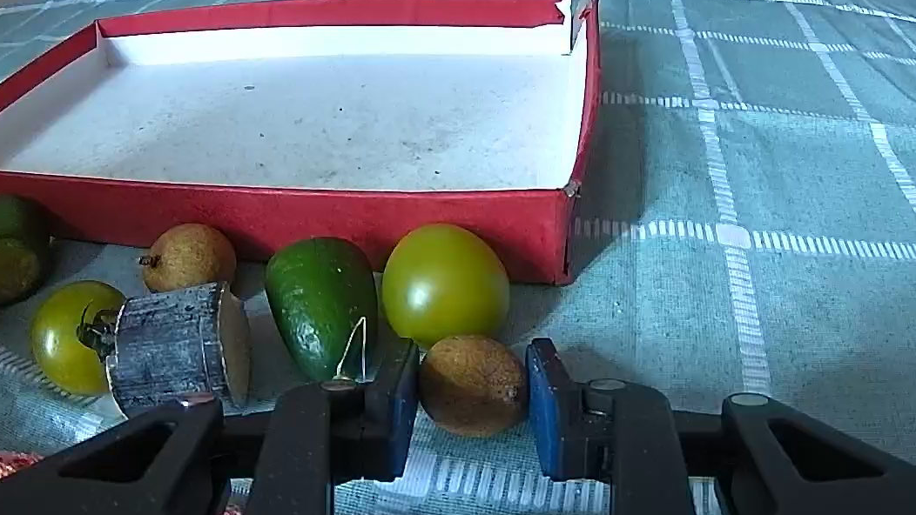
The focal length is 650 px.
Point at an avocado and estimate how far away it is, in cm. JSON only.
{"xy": [321, 306], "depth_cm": 16.0}
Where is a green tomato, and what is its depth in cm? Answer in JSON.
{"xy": [447, 285], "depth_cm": 16.3}
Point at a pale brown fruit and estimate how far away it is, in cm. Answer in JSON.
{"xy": [191, 256], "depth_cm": 18.4}
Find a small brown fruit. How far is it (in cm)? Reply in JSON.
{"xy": [472, 386], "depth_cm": 12.9}
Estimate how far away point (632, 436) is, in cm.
7.9
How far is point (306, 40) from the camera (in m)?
0.357
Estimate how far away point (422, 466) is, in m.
0.141
